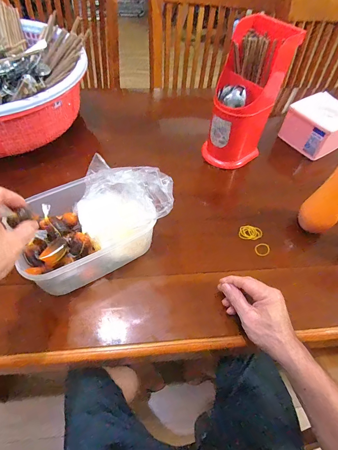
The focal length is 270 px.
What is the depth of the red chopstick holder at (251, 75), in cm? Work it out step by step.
Edges: (275, 19), (216, 167)
Actual size ≈ 34.9 cm
Size in the image = √((275 - 216)² + (167 - 19)²) = 159 px
Distance = focal length · actual size / size in the image = 270 · 34.9 / 159 = 59.3 cm
